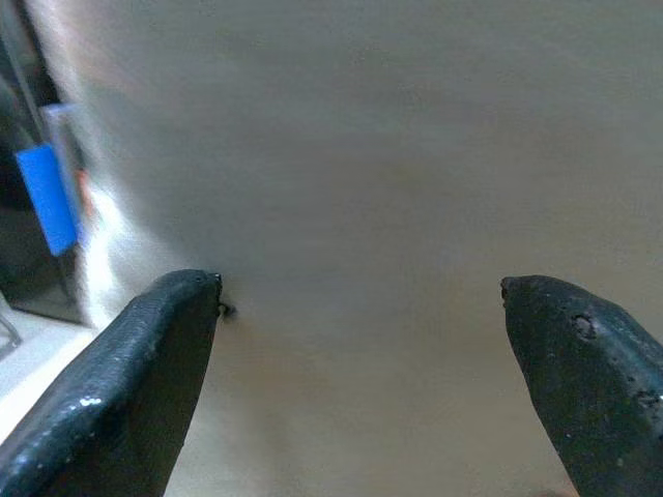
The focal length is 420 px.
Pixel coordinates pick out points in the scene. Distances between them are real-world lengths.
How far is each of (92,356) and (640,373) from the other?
0.266 ft

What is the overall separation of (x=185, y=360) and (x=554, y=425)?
7.2cm

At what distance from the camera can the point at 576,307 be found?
74 mm

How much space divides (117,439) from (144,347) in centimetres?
1.3

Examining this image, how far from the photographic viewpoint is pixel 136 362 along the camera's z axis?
0.061 metres

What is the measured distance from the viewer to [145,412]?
62 mm

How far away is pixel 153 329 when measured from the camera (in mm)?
66

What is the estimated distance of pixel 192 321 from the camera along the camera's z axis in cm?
7.9

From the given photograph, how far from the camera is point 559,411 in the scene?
0.079 metres

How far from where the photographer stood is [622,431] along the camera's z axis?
63 mm

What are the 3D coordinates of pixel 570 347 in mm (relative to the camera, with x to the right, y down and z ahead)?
(42, 19, 74)

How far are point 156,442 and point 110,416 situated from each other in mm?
15

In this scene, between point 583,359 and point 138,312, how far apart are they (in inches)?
3.00

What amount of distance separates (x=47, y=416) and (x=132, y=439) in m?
0.011

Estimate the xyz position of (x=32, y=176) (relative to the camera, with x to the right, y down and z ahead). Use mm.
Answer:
(-618, -137, 855)

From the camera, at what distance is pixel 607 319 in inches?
2.74

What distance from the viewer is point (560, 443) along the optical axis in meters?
0.079

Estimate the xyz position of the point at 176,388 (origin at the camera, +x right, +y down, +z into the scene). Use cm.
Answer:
(-2.8, 2.6, 7.4)
